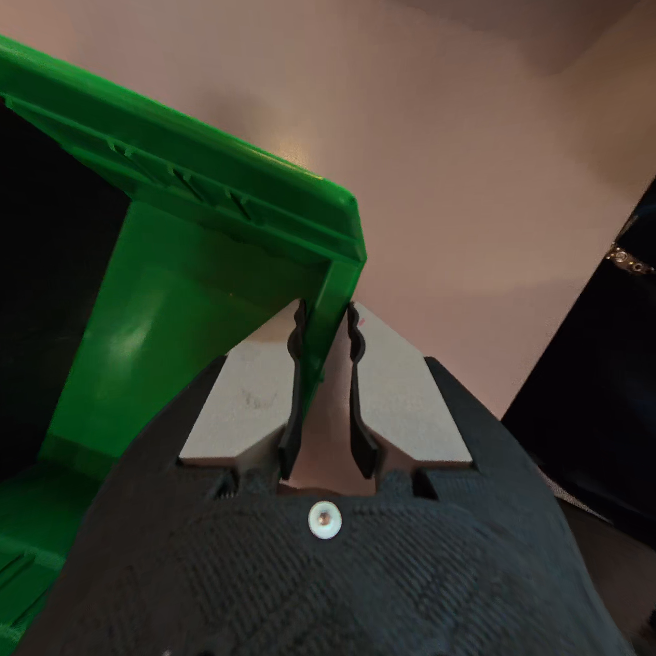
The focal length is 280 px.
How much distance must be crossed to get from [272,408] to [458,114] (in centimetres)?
21.8

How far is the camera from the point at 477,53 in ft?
0.585

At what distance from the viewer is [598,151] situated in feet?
0.600

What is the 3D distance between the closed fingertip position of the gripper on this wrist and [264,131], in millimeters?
123

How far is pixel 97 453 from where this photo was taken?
18.4 centimetres

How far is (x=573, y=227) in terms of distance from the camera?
185mm

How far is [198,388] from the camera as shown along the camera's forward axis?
0.267ft

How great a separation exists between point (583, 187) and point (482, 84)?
96mm

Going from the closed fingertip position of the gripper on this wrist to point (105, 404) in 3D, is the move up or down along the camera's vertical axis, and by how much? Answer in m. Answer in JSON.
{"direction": "down", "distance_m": 0.065}

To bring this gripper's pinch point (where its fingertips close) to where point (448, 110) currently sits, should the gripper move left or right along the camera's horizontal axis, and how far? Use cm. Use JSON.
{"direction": "right", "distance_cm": 7.9}

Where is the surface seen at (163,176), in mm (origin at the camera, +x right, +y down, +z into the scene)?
(-70, -65, 117)

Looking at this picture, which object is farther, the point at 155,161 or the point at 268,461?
the point at 155,161

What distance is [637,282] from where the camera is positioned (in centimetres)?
23.2

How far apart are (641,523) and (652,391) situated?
0.458 ft

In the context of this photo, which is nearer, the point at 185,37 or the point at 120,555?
the point at 120,555

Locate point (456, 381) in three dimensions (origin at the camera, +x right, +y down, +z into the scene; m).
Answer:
(0.040, 0.016, 0.085)

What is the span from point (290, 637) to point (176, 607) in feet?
0.056

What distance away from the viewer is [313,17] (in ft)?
0.575

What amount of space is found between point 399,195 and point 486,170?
60 mm

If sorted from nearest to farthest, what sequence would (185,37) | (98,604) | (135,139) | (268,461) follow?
1. (98,604)
2. (268,461)
3. (135,139)
4. (185,37)

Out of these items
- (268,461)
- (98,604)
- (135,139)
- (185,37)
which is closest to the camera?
(98,604)

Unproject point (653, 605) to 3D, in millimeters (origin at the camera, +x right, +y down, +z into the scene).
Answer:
(313, 268, 265)

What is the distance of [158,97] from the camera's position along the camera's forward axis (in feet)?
0.579

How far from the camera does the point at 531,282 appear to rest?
0.187 metres

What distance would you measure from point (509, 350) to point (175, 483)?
20.6cm

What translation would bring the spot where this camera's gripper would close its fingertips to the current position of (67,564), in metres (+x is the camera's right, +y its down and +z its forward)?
(-0.045, 0.056, -0.104)

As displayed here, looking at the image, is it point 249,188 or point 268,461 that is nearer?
point 268,461
